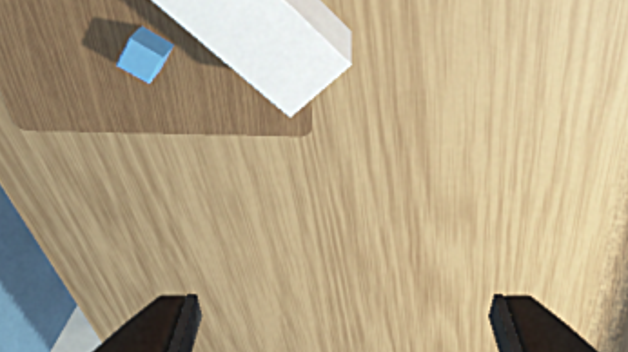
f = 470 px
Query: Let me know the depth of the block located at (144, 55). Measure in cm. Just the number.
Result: 34.6
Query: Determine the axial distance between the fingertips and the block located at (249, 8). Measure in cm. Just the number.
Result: 21.7
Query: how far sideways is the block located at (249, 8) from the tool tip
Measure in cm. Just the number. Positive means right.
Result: -5.8
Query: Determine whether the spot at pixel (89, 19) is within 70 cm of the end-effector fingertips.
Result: Yes
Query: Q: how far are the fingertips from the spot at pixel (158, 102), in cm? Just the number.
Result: 33.9
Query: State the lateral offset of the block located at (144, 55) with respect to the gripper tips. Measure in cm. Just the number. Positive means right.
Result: -14.7
